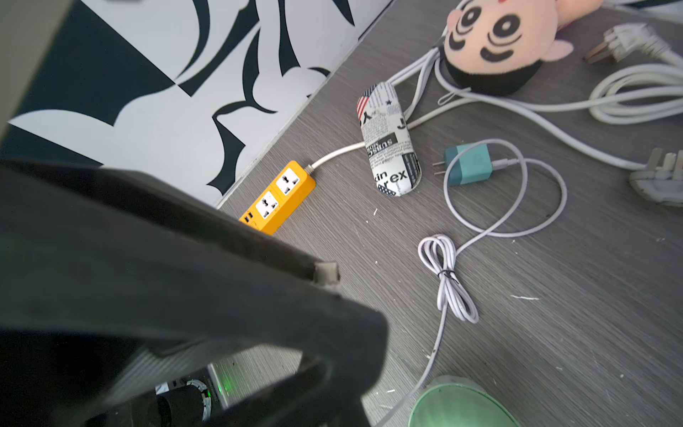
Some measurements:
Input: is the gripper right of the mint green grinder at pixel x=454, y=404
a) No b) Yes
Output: a
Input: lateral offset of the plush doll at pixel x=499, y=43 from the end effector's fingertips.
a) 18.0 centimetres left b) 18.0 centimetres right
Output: b
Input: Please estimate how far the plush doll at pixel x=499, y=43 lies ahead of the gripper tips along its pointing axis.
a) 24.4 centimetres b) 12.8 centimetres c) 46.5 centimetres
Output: a
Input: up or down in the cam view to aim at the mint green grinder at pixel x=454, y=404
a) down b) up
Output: a
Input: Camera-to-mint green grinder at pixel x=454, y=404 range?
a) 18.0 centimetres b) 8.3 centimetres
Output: a
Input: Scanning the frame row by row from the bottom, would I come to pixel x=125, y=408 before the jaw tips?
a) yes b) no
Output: a
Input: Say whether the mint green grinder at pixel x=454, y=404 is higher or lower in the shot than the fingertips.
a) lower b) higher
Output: a
